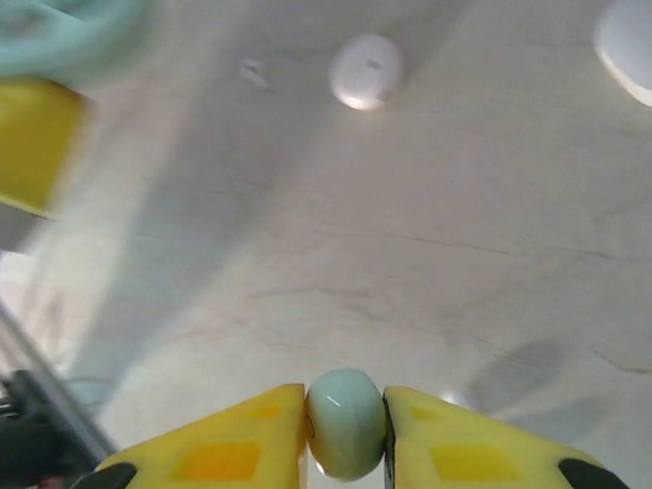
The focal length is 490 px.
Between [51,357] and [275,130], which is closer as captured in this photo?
[275,130]

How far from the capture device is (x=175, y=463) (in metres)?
0.066

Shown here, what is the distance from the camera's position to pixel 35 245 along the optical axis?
56.6 centimetres

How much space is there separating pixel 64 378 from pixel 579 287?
459 millimetres

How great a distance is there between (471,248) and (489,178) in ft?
0.133

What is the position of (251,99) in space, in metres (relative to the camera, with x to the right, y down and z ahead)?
(-0.061, -0.120, 0.399)

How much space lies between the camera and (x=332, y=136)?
343 millimetres

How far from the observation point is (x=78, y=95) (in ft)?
0.422

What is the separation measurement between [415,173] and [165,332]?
0.243m

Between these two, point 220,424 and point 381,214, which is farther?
point 381,214

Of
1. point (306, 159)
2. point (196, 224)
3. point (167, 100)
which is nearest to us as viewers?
point (306, 159)

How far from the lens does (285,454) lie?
0.218ft

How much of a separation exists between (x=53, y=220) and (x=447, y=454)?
583 millimetres

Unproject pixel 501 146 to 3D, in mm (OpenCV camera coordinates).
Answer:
(99, -55, 270)

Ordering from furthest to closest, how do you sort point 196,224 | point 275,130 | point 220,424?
point 196,224
point 275,130
point 220,424

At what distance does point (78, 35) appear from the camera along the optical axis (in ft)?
0.372

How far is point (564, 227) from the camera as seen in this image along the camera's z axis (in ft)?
0.797

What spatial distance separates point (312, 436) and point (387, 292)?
21.1cm

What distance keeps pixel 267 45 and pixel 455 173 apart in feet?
0.696

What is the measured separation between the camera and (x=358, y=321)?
0.302 meters

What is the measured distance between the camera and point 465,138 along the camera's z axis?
0.283m

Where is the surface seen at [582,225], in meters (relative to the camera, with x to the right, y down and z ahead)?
(0.128, -0.009, 0.238)
